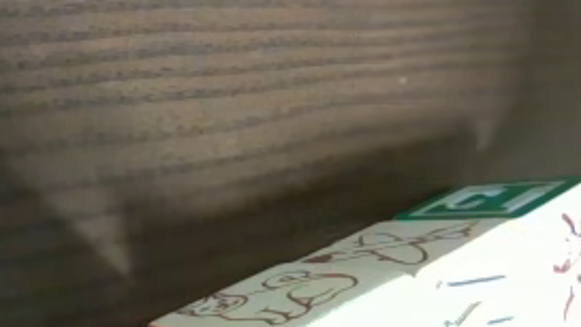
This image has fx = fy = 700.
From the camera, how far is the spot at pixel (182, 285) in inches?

4.4

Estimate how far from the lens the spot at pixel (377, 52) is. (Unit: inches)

6.0

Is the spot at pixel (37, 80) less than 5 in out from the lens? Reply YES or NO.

YES

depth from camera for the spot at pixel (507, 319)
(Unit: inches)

4.8

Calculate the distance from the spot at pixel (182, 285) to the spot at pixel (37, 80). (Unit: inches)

1.6

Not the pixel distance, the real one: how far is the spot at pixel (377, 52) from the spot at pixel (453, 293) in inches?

2.3

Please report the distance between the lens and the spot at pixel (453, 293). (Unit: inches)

4.4

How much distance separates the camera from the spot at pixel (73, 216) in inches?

4.0

